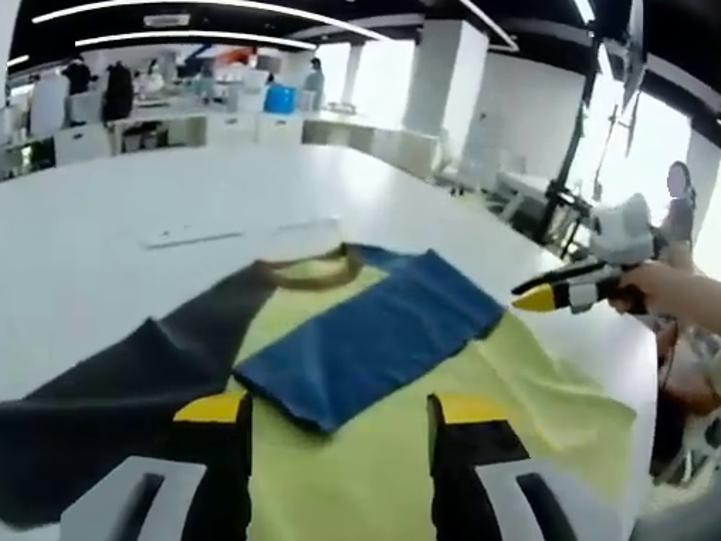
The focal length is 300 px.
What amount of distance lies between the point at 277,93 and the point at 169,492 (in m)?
2.594

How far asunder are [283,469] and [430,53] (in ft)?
14.984

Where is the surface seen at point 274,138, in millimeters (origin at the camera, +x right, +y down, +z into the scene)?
(-653, -1029, 2116)

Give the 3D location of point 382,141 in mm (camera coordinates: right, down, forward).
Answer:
(234, -1280, 2801)

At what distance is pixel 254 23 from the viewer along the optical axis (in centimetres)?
414.0

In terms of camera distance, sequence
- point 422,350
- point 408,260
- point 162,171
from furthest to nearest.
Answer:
point 162,171 > point 408,260 > point 422,350

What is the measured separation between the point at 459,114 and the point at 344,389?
4314 millimetres

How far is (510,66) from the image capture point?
3.400 metres

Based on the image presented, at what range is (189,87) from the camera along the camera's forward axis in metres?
3.904

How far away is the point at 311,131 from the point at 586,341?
2679 mm

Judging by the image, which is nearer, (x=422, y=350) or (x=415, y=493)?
(x=415, y=493)

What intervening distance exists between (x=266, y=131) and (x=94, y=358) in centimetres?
225.8

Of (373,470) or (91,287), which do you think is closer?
(373,470)

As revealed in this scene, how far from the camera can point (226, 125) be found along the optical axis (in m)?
1.850

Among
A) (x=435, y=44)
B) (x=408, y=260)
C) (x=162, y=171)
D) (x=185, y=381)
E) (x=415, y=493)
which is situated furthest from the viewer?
(x=435, y=44)

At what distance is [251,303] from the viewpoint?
0.266 metres

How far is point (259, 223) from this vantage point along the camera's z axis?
41.2 centimetres

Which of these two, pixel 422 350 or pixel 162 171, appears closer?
pixel 422 350

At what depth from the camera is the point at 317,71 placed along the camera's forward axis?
3.402 metres

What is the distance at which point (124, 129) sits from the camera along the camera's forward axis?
2941 mm

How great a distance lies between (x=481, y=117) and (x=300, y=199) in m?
4.574

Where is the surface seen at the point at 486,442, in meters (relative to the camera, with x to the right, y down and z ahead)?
(0.038, 0.051, 0.074)

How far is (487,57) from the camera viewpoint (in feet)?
11.768
